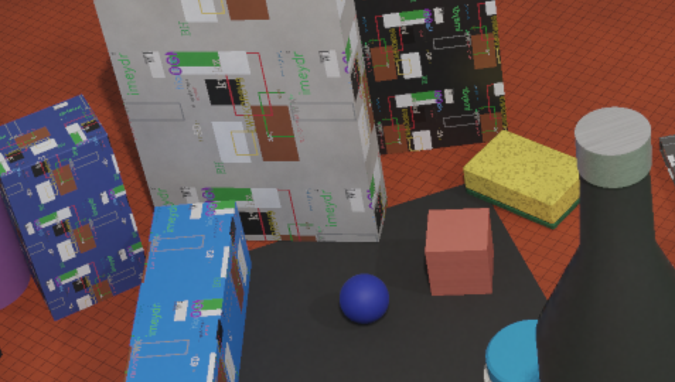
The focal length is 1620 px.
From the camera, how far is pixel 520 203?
1356mm

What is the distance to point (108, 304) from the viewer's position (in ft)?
4.470

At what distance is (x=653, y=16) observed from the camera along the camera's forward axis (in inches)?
61.19

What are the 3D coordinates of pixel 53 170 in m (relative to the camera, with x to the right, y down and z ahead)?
(-0.221, -0.016, 1.270)

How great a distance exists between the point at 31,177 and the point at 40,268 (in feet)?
0.296

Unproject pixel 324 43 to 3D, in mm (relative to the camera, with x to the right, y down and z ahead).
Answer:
(-10, -113, 1235)

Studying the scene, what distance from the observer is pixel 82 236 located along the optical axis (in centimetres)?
131.9

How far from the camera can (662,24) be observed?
5.059ft

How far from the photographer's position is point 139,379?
118.8cm

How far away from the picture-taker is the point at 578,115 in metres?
1.459

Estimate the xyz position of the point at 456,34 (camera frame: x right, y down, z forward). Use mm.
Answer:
(101, -132, 1370)

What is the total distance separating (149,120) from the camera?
1321mm

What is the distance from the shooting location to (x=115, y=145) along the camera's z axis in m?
1.524
